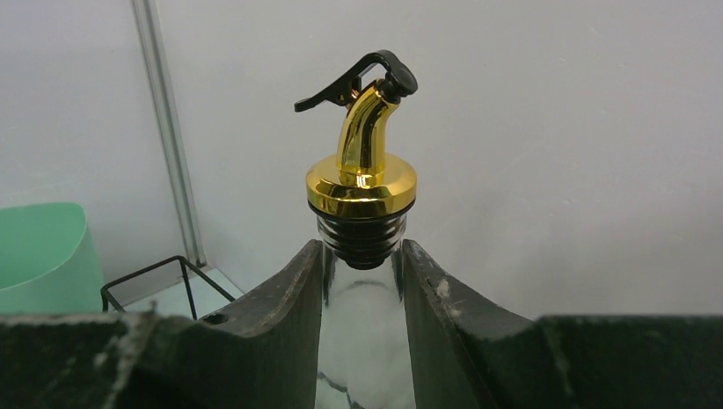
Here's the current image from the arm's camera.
For the point at (573,53) versus the point at (61,96), the deeper object is the point at (61,96).
In camera coordinates, the point at (28,200) has a depth of 0.621 m.
The camera sees the point at (387,253) at a depth of 0.125 m.
The real-world distance between the point at (61,96) and the point at (387,253) is approximately 0.710 m.
The actual distance between the point at (396,361) and the point at (370,368) is close to 0.011 m.
Compared with the point at (396,361), the point at (23,259) is farther from the lens by 0.372 m.
The segment joining the point at (23,259) and the point at (28,200) has a length of 0.148 m.
From the lens, the point at (370,368) is about 0.150 m away.
